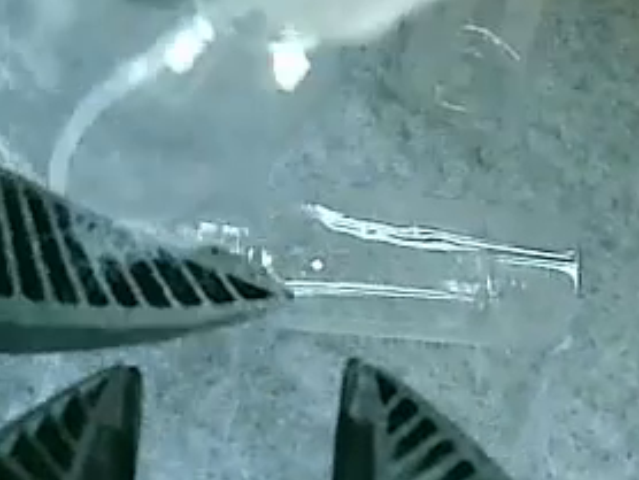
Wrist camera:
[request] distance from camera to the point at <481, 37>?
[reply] The camera is separated from the point at <481, 37> by 38.2cm.
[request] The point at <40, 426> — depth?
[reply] Seen from the camera, the point at <40, 426> lies at a depth of 11.4cm.
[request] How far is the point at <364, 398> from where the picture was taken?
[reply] The depth of the point at <364, 398> is 11.9cm.
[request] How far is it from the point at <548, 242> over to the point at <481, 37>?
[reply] Measured in 3D, the distance from the point at <548, 242> to the point at <481, 37> is 8.1cm.
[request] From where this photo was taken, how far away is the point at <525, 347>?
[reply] The depth of the point at <525, 347> is 33.2cm.
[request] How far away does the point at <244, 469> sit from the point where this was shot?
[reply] The camera sees the point at <244, 469> at a depth of 27.8cm.
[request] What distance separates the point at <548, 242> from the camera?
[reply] The estimated depth of the point at <548, 242> from the camera is 35.5cm.
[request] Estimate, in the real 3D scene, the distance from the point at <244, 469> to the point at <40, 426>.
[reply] Between the point at <244, 469> and the point at <40, 426>, the distance is 16.9cm.
